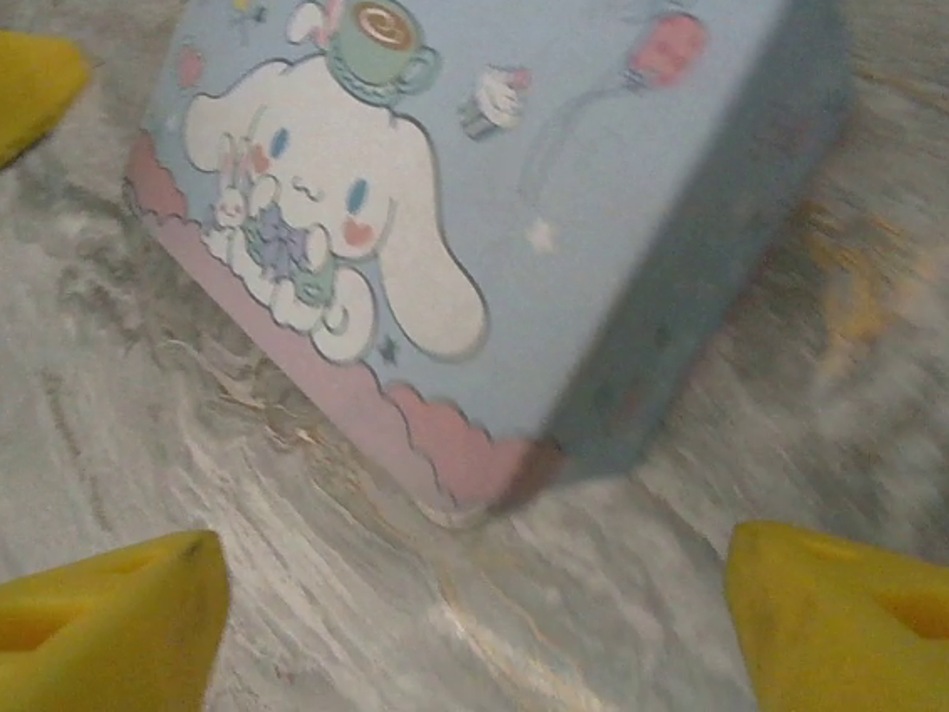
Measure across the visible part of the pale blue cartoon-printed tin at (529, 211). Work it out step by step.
Actual size ≈ 18.6 cm
Edges: (138, 211), (788, 211)
Size in the image = 788 − 138 = 650 px
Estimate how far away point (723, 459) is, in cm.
16.7
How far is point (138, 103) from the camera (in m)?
0.37
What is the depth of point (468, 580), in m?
0.21
